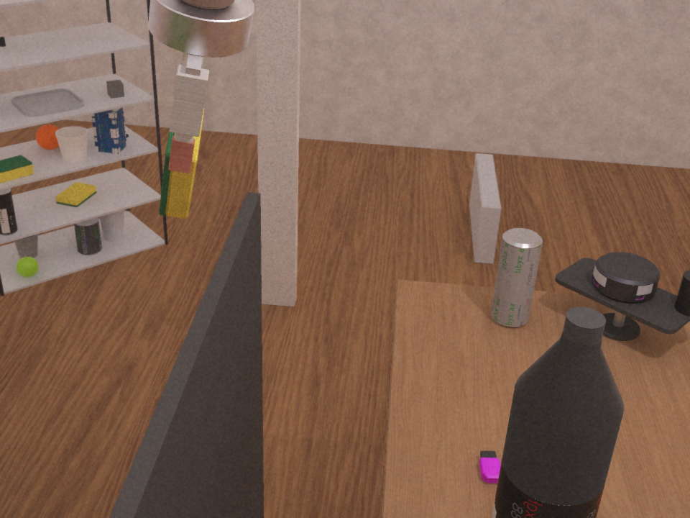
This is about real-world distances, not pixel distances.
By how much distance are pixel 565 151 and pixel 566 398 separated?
2.955 m

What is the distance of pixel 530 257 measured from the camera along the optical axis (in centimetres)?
114.0

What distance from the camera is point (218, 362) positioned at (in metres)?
1.037

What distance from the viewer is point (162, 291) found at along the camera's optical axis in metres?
2.531

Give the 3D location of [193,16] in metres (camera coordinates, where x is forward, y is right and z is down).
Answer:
(0.676, -0.118, -0.189)

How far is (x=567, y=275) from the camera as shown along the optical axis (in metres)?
1.206

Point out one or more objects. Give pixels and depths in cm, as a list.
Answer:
- bottle (561,427): 67.0 cm

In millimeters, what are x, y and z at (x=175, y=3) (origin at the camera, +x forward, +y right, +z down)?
(685, -134, -202)

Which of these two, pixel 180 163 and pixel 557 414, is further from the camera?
pixel 180 163

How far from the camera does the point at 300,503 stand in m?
1.835

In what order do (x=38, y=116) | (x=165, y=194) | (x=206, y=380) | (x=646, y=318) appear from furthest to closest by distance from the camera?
(x=38, y=116) → (x=646, y=318) → (x=206, y=380) → (x=165, y=194)

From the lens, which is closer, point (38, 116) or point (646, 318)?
point (646, 318)

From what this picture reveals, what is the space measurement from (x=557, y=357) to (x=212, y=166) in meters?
2.743

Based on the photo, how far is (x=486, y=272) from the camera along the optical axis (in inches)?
106.24

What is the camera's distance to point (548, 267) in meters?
2.737

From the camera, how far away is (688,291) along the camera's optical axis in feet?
3.658

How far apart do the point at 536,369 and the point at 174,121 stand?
1.169ft

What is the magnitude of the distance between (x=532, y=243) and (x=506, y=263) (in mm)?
45
